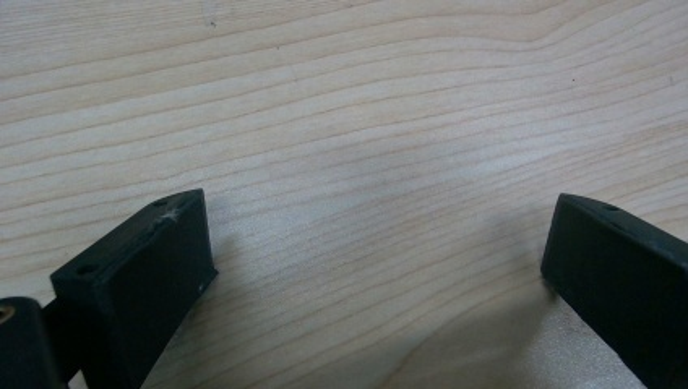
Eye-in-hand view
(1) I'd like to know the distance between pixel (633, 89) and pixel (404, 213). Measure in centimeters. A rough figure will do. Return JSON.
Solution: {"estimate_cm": 10}
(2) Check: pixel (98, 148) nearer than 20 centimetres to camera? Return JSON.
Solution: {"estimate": true}
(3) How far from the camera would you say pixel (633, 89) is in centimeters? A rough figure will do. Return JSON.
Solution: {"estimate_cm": 12}
